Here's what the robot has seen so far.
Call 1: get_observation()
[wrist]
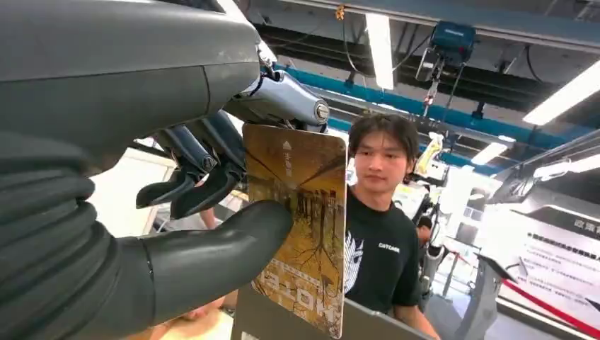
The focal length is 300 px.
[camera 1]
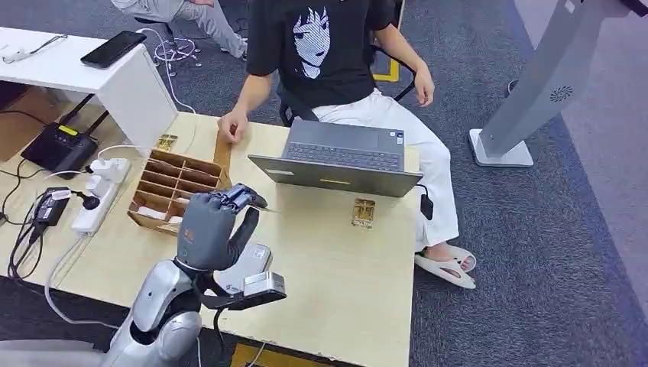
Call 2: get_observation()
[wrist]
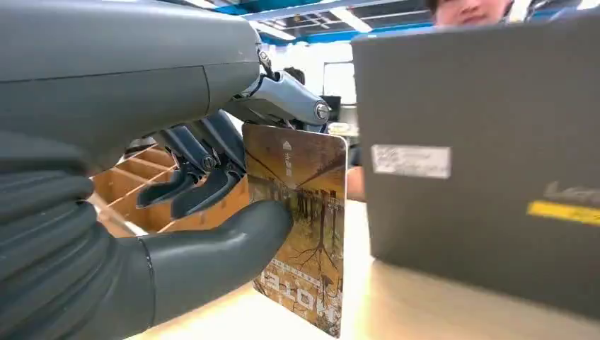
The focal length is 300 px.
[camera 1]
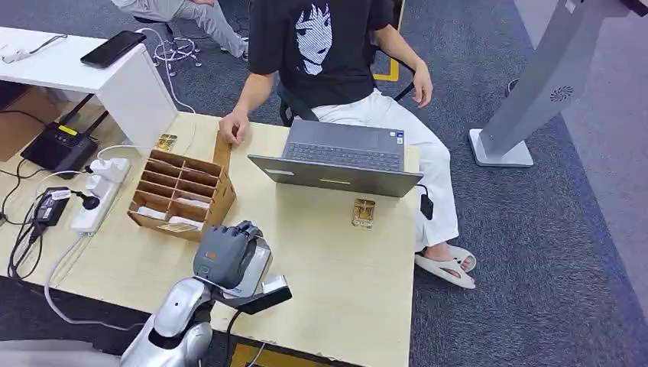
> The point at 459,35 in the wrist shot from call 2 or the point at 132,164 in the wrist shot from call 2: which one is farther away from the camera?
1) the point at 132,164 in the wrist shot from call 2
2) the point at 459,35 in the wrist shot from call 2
1) the point at 132,164 in the wrist shot from call 2
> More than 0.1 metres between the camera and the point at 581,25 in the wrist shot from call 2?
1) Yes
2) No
1) Yes
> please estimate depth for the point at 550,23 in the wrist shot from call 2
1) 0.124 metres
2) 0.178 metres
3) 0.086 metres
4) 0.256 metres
2) 0.178 metres
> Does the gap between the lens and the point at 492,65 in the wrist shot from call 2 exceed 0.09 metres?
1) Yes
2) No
1) Yes
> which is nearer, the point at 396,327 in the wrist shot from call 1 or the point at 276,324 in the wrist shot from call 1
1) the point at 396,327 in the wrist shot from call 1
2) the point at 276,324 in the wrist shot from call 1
1) the point at 396,327 in the wrist shot from call 1
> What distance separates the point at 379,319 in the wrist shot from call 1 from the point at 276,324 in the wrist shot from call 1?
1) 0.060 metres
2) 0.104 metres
2) 0.104 metres
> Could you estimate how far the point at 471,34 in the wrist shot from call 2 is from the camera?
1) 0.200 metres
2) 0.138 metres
1) 0.200 metres
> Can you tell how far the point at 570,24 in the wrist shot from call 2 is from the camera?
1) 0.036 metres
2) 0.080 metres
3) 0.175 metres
3) 0.175 metres
